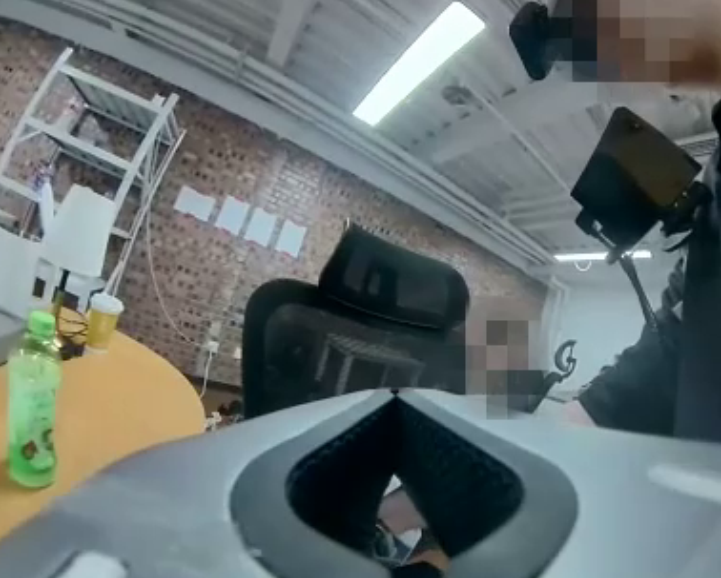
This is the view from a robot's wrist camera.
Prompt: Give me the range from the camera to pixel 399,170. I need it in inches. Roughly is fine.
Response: Depth: 106 in.

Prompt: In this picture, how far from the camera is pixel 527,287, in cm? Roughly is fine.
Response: Roughly 417 cm from the viewpoint.

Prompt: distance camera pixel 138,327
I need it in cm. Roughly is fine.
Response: It's about 215 cm away.

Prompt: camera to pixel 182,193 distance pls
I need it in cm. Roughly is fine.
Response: The depth is 217 cm.

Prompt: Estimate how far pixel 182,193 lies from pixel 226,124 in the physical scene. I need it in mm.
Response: About 738 mm.

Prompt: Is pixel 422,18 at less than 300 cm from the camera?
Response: yes

